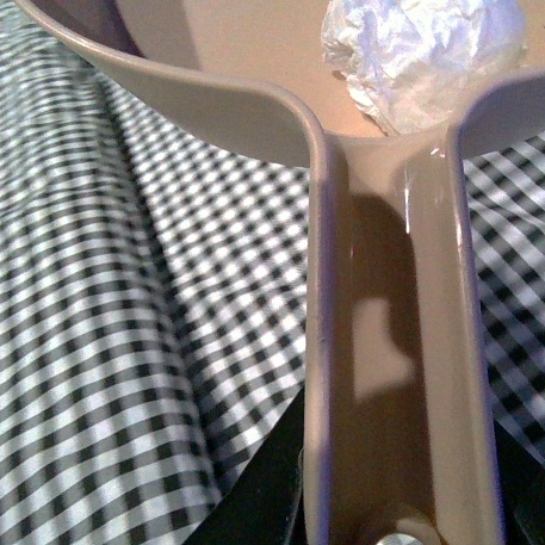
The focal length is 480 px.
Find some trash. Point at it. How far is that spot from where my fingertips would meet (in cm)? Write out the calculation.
Where the fingertips would meet: pixel (381, 392), depth: about 10.2 cm
Trash: pixel (417, 54), depth: about 13.6 cm
Ahead = object depth - fingertip depth = 13.6 - 10.2 = 3.4 cm
Right of the fingertips: about 1.4 cm
Down from the fingertips: about -9.0 cm
Distance = sqrt(ahead^2 + right^2 + down^2) = sqrt(3.4^2 + 1.4^2 + (-9.0)^2) = 9.7 cm
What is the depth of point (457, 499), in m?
0.07
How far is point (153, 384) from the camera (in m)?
0.30
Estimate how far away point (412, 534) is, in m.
0.07
